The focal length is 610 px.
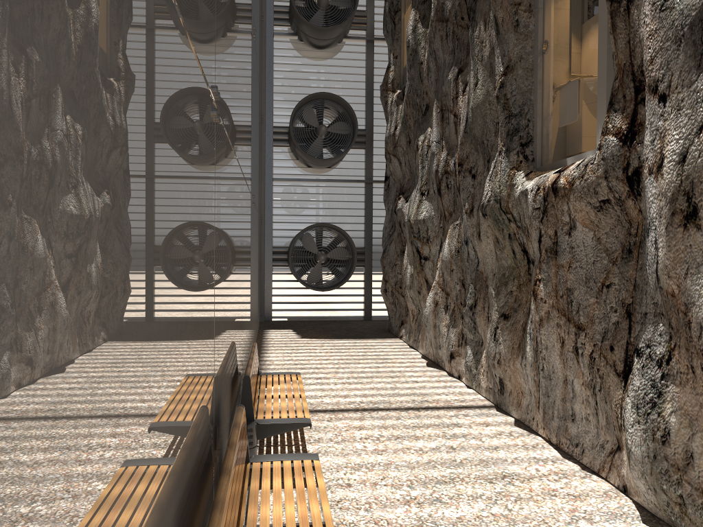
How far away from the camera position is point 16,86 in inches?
29.3

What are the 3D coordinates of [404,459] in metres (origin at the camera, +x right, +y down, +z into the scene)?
(0.44, 1.66, 5.15)

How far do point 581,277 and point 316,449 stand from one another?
2707mm

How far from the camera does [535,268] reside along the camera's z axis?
595 cm

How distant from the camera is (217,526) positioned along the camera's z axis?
2.11 meters

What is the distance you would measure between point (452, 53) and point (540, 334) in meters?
4.93

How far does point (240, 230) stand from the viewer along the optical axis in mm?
5729

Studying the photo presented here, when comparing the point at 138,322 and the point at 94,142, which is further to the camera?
the point at 138,322

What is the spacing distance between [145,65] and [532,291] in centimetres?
475

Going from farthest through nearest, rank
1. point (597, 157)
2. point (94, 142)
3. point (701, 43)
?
point (597, 157), point (701, 43), point (94, 142)

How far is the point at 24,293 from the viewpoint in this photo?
0.77 meters

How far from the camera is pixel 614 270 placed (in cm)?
469

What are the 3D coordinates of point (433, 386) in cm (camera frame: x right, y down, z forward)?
(107, 161, 797)

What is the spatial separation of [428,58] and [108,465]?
973cm

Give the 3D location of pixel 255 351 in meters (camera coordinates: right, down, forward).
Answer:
(-0.94, 0.86, 5.90)

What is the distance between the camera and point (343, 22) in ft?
46.5

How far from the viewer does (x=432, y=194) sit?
990cm

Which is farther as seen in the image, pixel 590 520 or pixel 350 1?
pixel 350 1

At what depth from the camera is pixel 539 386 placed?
5739mm

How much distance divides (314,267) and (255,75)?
5.98 m

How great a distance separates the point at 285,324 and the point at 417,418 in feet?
28.5

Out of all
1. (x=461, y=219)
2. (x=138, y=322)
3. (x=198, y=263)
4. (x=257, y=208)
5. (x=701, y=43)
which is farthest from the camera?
(x=257, y=208)
